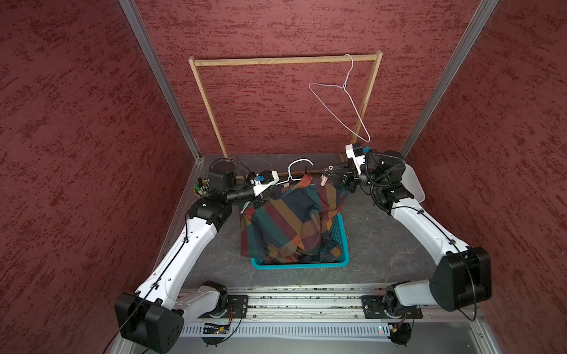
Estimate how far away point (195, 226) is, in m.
0.49
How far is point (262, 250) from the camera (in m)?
0.70
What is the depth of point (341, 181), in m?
0.68
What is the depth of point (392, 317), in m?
0.73
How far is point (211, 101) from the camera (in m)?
1.00
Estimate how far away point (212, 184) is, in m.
0.54
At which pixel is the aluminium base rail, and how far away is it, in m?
(314, 317), 0.738 m
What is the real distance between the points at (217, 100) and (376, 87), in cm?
72.3
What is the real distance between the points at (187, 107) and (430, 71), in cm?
110.2
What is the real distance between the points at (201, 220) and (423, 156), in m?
1.08
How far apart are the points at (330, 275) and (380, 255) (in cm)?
22.8
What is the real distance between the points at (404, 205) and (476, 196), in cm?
42.4
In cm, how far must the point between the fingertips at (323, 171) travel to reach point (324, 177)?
2.1
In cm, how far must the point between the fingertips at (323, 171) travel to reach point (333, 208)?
14.1
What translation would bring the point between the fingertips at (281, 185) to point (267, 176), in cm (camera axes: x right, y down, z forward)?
-3.1, -3.1, -13.5
